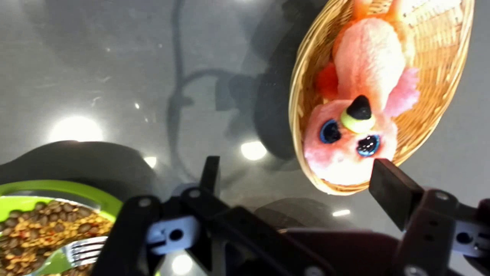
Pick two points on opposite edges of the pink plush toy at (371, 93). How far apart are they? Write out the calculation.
True size ≈ 9.1 cm
Endpoints: (321, 71), (408, 109)
Size in pixels = √((408 - 321)² + (109 - 71)²) = 95 px
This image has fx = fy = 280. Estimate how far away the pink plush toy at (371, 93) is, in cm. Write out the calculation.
Depth = focal length × true size / size in pixels = 280 × 9.1 / 95 = 26.8 cm
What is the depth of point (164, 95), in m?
0.28
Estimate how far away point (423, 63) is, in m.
0.31
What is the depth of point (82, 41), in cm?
25.5
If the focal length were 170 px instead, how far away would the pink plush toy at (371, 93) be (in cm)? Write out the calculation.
Depth = focal length × true size / size in pixels = 170 × 9.1 / 95 = 16.3 cm
